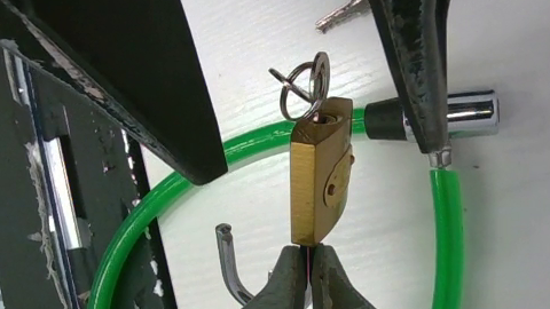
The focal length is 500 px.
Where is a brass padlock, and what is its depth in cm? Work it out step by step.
Location: (323, 158)
Edge pixels: (321, 103), (321, 240)
Size in pixels = 240 - 103 = 137 px
Physical size: about 3.8 cm
Depth = focal length * physical size / size in pixels = 500 * 3.8 / 137 = 13.9 cm
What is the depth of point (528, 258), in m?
0.22
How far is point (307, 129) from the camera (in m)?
0.13
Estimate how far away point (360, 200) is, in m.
0.24
